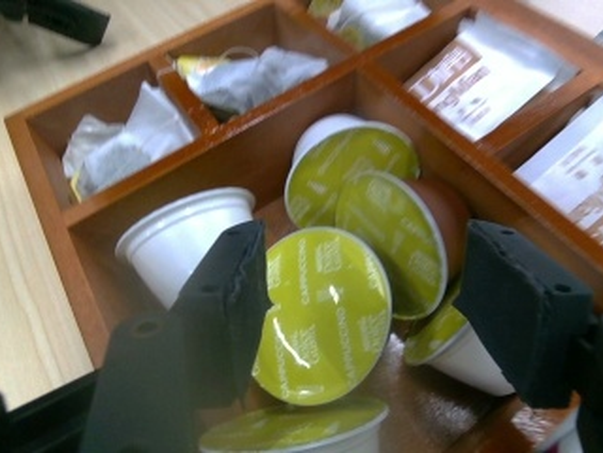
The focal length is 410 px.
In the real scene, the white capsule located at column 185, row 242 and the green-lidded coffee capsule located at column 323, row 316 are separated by 52 mm, point to point.
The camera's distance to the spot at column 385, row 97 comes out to 156 mm.
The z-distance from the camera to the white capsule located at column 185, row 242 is 139 mm.
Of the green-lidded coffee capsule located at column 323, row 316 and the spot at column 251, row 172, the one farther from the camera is the spot at column 251, row 172.
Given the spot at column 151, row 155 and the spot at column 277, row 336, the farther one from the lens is the spot at column 151, row 155.
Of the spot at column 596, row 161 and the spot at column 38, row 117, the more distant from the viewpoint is the spot at column 38, row 117.
